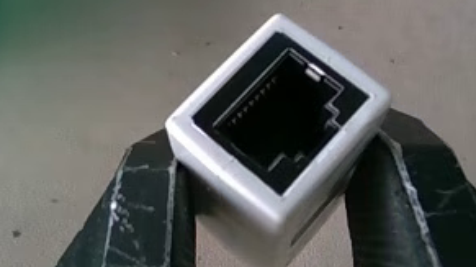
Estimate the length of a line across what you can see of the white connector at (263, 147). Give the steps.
True size ≈ 3.0 cm
Edges: (205, 220), (338, 54)
Size in the image = √((338 − 205)² + (220 − 54)²) = 213 px
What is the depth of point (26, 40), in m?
0.14
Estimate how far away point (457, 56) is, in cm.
13.6
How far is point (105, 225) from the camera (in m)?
0.07
